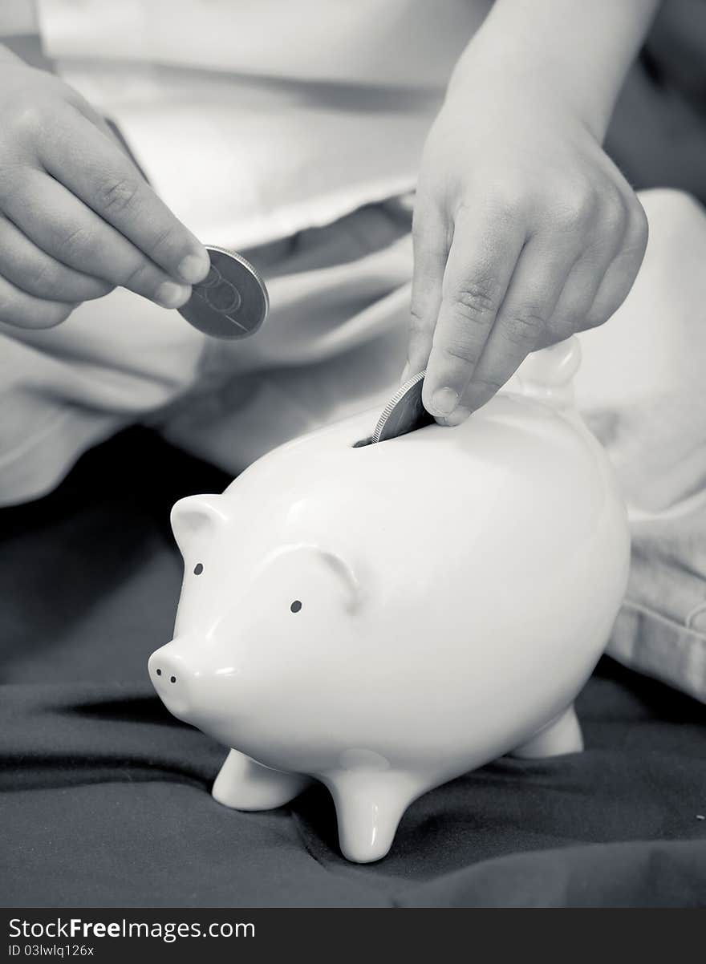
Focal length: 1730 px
Jaw opening for the piggy bank near (399, 605)?
About 0.097 m.

What's the grasp width for the coin near (228, 298)?
About 0.025 m.

